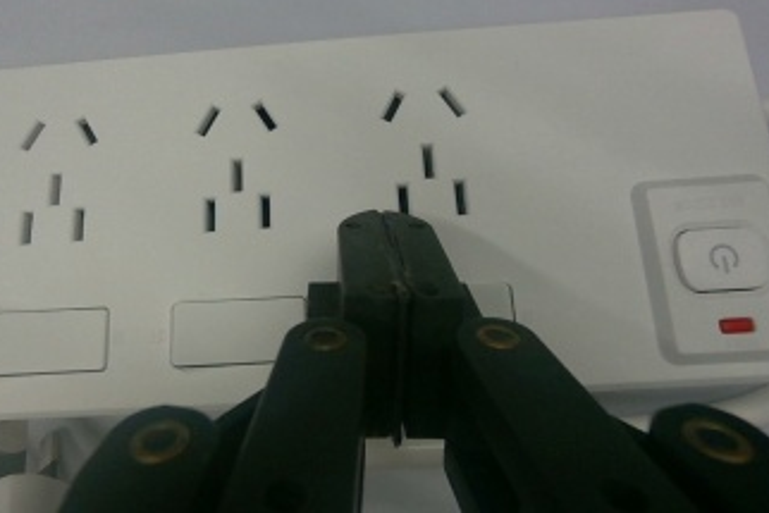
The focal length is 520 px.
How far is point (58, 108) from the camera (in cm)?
12.9
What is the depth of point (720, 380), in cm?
10.4
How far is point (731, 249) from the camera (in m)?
0.107
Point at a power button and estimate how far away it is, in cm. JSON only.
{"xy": [724, 261], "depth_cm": 10.6}
